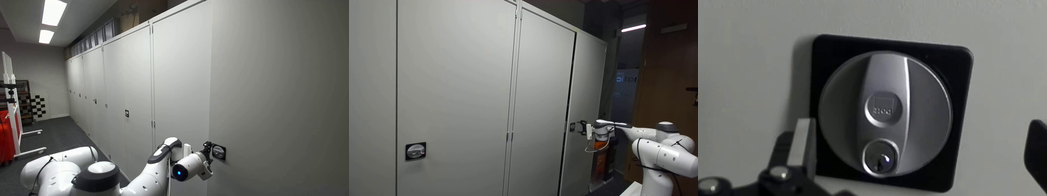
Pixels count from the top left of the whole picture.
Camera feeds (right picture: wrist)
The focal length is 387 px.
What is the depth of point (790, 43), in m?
0.237
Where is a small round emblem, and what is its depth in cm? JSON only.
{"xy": [884, 108], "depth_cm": 21.9}
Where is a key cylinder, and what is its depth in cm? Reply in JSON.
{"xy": [881, 157], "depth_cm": 22.3}
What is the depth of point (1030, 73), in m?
0.219
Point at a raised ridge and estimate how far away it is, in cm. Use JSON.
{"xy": [886, 74], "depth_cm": 21.8}
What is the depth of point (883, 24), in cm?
22.5
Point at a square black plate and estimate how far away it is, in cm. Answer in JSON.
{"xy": [952, 68], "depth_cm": 21.8}
